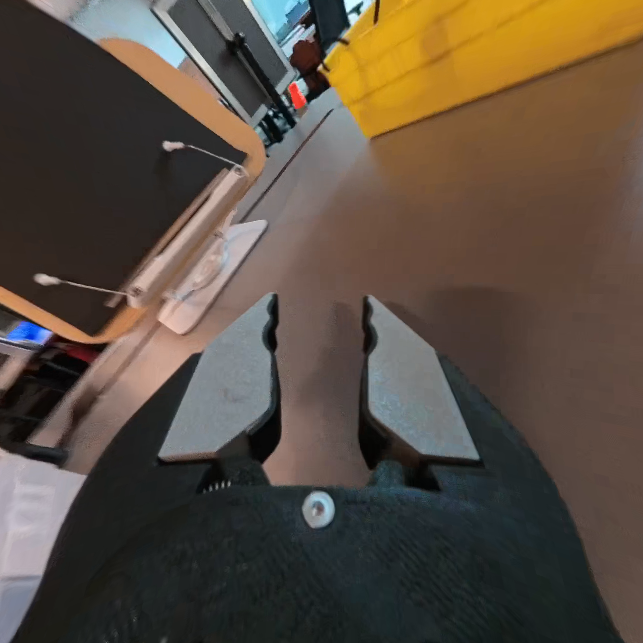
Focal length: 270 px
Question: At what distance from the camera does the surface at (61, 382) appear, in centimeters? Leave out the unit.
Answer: 171.9

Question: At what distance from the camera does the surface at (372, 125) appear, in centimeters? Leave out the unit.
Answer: 36.6

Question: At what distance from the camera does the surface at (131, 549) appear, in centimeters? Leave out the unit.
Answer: 4.5

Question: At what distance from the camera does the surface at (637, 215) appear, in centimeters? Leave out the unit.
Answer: 14.0

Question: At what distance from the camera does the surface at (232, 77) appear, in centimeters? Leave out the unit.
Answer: 74.2

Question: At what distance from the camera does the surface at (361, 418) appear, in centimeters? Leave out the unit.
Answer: 7.5

